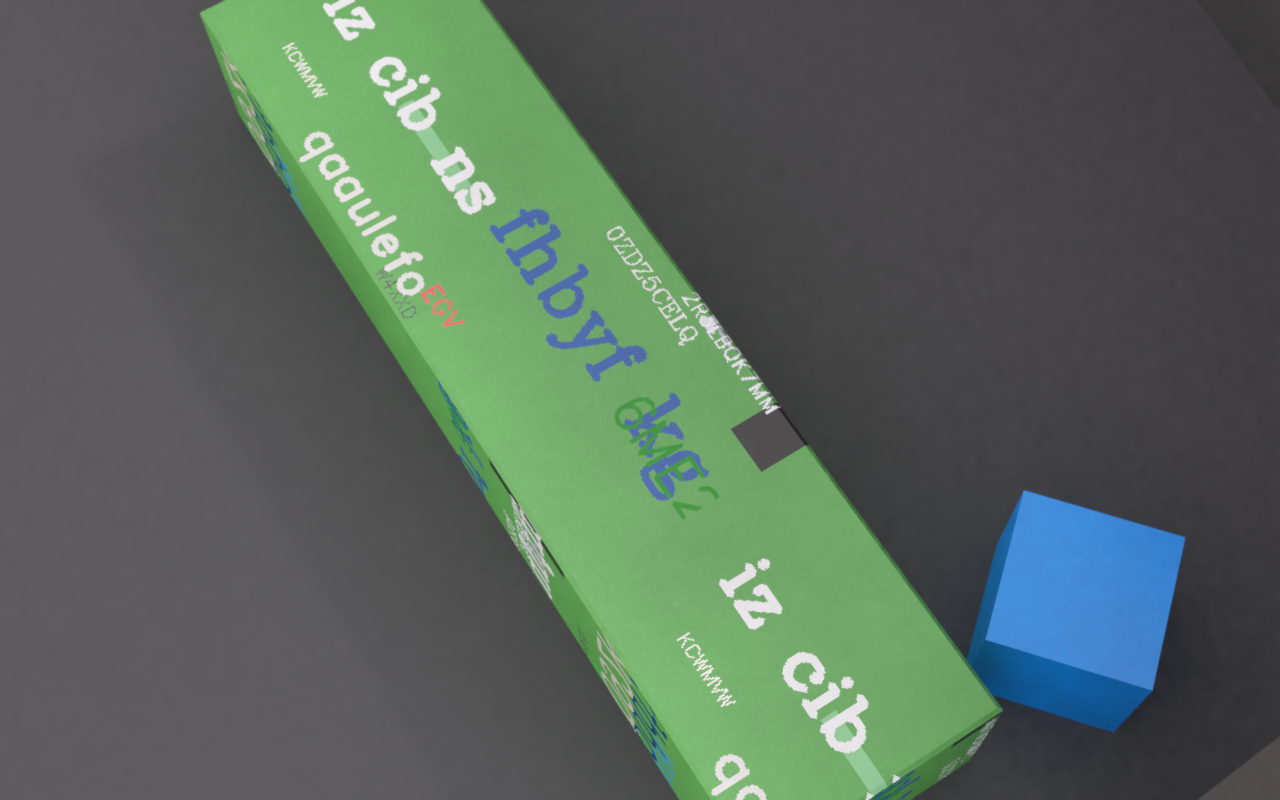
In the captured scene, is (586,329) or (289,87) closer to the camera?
(586,329)

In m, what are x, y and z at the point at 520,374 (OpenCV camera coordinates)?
(-0.021, -0.005, 0.320)

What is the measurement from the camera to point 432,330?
0.324 meters

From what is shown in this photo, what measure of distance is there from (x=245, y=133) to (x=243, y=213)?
0.065 ft

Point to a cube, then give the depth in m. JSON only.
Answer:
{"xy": [1075, 611], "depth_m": 0.310}

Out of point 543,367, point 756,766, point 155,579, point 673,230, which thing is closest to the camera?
point 756,766

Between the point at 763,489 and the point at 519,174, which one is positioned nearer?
the point at 763,489

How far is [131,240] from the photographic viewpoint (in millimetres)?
376

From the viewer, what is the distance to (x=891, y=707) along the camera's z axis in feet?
0.967

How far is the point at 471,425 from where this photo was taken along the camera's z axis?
1.039ft

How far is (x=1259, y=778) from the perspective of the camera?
206 millimetres

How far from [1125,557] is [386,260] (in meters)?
0.143

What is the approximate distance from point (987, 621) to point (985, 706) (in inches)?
0.93

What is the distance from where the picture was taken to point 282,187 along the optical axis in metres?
0.381

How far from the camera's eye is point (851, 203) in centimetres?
37.7

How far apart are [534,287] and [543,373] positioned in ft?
0.057

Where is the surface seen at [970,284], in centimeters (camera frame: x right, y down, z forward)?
(6.8, -2.4, 36.9)

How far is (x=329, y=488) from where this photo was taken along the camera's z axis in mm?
352
